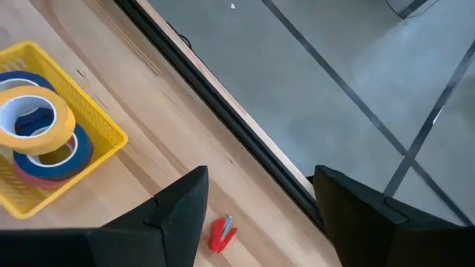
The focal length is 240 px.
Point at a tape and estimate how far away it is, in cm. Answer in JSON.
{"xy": [22, 99], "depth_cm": 21.9}
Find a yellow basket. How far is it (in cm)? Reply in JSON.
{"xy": [24, 199], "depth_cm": 22.3}
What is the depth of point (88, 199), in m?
0.27
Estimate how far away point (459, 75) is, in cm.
236.1
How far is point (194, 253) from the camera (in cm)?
8.4
